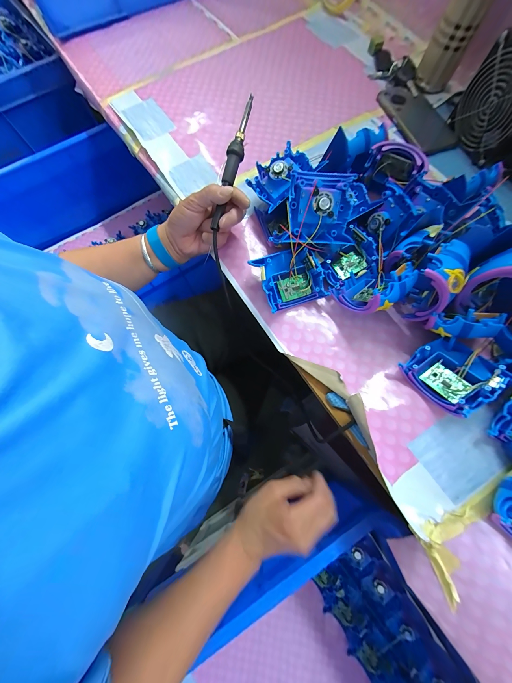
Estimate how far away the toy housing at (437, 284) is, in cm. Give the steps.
Endpoints: (454, 239), (427, 319)
True size ≈ 9.9 cm
Apparent size = √((454 − 427)² + (319 − 239)²) = 84 px
Focal length ≈ 240 px
Distance = focal length × true size / apparent size = 240 × 9.9 / 84 = 28.3 cm
